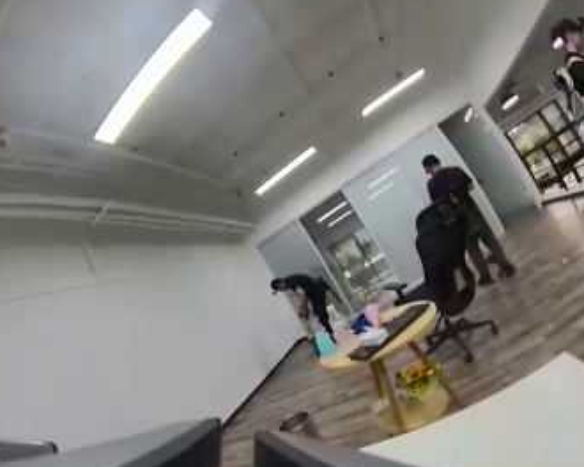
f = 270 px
The point at (197, 55) — depth? Answer: I'd say 2.7 m.
What's the z-distance of the point at (280, 68) from the camera? Answer: Close to 3.7 m.
Please report the distance between the lens and the point at (250, 53). Answer: 3.2 m.
